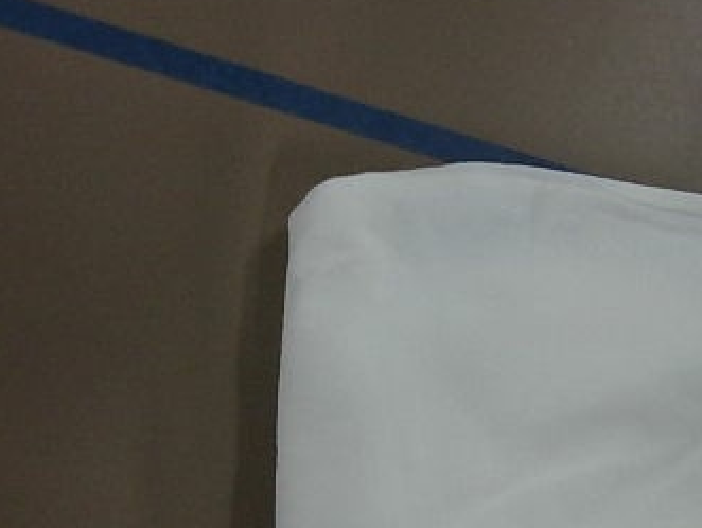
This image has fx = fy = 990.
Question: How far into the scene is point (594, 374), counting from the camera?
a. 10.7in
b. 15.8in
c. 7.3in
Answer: a.

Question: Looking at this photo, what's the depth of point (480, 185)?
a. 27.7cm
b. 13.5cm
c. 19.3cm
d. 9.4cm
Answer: a.

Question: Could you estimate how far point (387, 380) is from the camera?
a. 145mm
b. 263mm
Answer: b.

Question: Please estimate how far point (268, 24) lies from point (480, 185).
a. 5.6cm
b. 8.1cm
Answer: b.

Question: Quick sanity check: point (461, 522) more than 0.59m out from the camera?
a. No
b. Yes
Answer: a.

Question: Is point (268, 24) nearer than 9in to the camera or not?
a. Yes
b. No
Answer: b.

